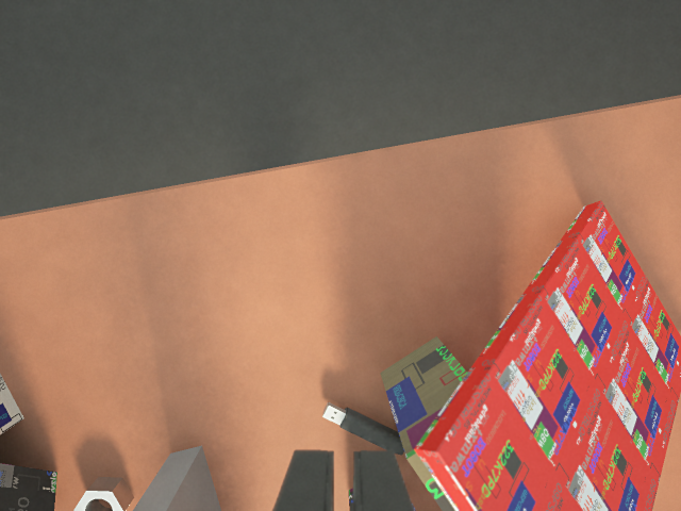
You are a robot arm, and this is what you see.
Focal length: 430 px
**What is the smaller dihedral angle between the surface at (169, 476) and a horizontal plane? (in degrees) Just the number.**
90

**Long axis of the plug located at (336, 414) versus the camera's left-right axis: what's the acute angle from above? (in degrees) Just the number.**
28

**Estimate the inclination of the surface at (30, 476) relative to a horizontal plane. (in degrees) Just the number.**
90

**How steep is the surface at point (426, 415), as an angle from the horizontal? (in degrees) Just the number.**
90

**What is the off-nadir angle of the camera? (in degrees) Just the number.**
6

